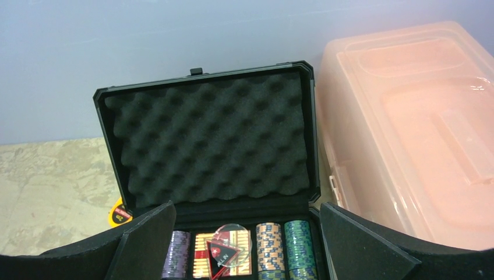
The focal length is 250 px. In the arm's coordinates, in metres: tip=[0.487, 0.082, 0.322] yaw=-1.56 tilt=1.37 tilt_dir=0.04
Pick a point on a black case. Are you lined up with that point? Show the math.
Black case: pixel (277, 207)
Going straight down, the gripper lands at: (266, 251)
Error right in the picture ≈ 0.008 m
Error up in the picture ≈ 0.099 m
Picture right, in the arm's axes = (cos(yaw), sin(yaw)) = (cos(-1.56), sin(-1.56)) = (0.011, -1.000)
Picture up, in the arm's axes = (-sin(yaw), cos(yaw)) = (1.000, 0.011)
Move = error right × picture right + error up × picture up = 0.008 × (0.011, -1.000) + 0.099 × (1.000, 0.011) = (0.099, -0.007) m
New position = tip + move = (0.487, 0.082) + (0.099, -0.007) = (0.586, 0.075) m
Length of the move = √(0.099² + (-0.007)²) = 0.099 m
Lined up (within 0.02 m)? 0.099 ≥ 0.02, so no
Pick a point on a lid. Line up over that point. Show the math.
Lid: pixel (210, 133)
Going straight down, the gripper lands at: (266, 251)
Error right in the picture ≈ -0.082 m
Error up in the picture ≈ 0.186 m
Picture right, in the arm's axes = (cos(yaw), sin(yaw)) = (cos(-1.56), sin(-1.56)) = (0.011, -1.000)
Picture up, in the arm's axes = (-sin(yaw), cos(yaw)) = (1.000, 0.011)
Move = error right × picture right + error up × picture up = -0.082 × (0.011, -1.000) + 0.186 × (1.000, 0.011) = (0.185, 0.084) m
New position = tip + move = (0.487, 0.082) + (0.185, 0.084) = (0.672, 0.166) m
Length of the move = √(0.185² + 0.084²) = 0.203 m
Already lined up (within 0.02 m)? 0.203 ≥ 0.02, so no
